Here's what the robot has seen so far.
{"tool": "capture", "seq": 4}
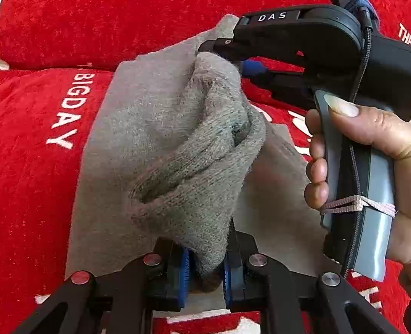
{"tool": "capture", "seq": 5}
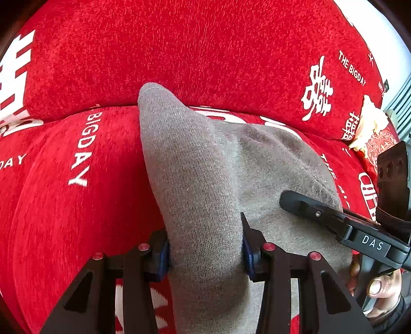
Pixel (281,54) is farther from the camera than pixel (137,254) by 16.3cm.
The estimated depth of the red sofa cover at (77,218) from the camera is 13.6cm.
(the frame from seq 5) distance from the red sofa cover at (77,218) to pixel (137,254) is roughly 13.5cm
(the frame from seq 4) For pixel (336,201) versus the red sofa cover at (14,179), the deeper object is the red sofa cover at (14,179).
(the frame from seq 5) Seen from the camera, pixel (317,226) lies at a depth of 13.2cm.
